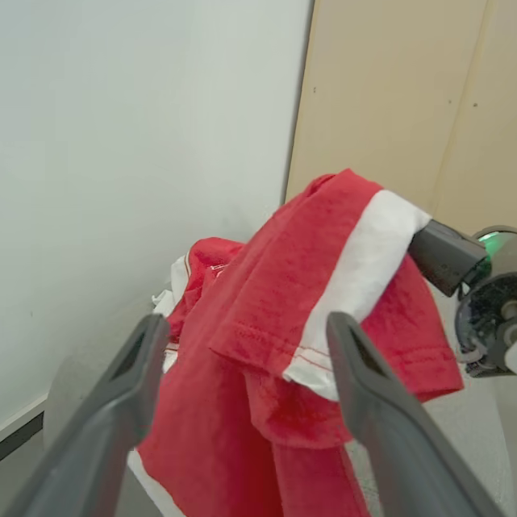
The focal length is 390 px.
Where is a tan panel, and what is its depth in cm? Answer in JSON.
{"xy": [447, 84], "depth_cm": 120.9}
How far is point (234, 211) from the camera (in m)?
1.287
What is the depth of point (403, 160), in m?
1.339
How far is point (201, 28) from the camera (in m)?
0.878
